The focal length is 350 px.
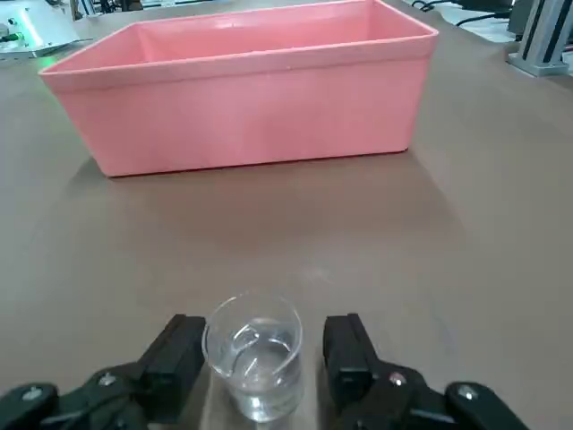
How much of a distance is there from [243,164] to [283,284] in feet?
0.50

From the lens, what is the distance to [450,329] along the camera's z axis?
181mm

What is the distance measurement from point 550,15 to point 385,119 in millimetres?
341

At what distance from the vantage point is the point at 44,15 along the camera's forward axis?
2.782 feet

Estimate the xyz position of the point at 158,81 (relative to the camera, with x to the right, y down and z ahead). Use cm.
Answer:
(-10.4, -10.9, 27.3)

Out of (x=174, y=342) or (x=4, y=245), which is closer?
(x=174, y=342)

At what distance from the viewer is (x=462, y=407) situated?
0.281 feet

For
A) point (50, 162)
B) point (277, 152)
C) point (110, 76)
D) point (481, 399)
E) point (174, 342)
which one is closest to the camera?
point (481, 399)

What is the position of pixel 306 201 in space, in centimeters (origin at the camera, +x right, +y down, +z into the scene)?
(1.4, -1.4, 28.2)

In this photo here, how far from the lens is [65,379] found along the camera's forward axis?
17.7cm

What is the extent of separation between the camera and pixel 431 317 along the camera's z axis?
0.19 m

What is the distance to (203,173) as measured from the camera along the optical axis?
33.2 centimetres

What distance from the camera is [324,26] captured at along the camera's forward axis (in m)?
0.46

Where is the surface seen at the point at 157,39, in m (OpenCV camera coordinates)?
(-0.178, -0.241, 0.463)

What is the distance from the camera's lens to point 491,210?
0.836ft

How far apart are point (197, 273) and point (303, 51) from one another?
0.594 feet

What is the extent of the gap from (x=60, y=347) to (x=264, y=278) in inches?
4.78

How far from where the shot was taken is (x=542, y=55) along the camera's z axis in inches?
18.60

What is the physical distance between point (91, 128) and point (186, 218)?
0.399 ft

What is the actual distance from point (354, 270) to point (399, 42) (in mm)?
176

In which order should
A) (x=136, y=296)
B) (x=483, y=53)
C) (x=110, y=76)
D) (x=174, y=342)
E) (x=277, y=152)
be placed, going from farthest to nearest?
(x=483, y=53), (x=277, y=152), (x=110, y=76), (x=136, y=296), (x=174, y=342)

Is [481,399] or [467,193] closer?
[481,399]

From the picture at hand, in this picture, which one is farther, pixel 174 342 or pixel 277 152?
pixel 277 152
